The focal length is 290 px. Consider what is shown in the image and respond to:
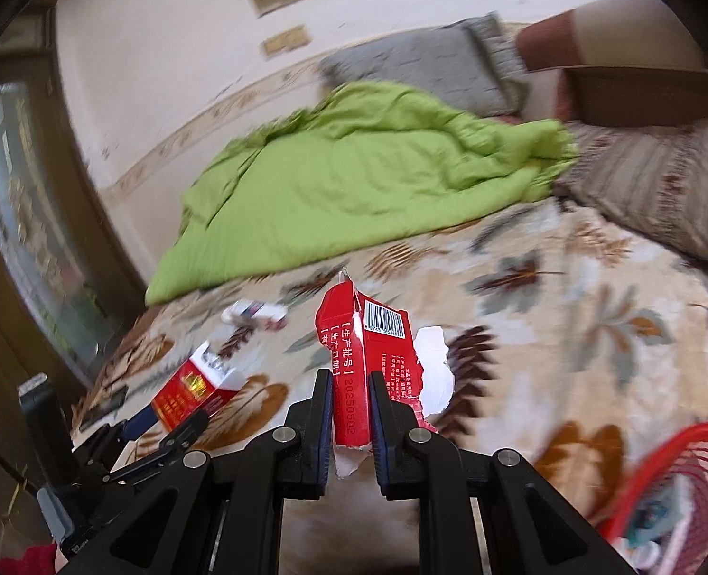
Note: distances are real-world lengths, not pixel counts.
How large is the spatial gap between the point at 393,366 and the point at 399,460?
2.78 inches

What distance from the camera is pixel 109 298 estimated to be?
3.034ft

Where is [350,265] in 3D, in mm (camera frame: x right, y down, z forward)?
(-7, -43, 577)

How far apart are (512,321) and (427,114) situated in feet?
2.035

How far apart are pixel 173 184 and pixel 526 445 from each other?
1341 millimetres

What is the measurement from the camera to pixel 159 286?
2.482 ft

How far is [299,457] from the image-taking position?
7.3 cm

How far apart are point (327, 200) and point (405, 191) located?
7.50 inches

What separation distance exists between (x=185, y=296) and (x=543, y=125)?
1.021 meters

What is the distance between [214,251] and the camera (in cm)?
71.0

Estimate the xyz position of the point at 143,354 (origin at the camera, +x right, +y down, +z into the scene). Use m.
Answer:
(-0.495, 0.150, 0.541)

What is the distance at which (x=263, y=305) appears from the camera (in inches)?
18.60

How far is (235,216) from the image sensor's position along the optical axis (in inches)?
28.18

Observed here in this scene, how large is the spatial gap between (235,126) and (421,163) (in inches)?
28.02

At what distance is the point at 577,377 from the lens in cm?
19.8

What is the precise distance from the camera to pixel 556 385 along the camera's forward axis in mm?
203

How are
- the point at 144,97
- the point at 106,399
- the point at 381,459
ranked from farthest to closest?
the point at 144,97 → the point at 106,399 → the point at 381,459

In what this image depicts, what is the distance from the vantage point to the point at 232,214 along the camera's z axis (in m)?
0.719

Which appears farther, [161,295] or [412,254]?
[161,295]

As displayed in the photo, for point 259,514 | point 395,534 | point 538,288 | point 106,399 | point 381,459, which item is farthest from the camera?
point 106,399

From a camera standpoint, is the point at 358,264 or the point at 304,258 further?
the point at 304,258

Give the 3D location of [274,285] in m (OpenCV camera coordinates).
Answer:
(-0.175, -0.006, 0.628)

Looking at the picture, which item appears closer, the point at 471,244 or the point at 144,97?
the point at 471,244
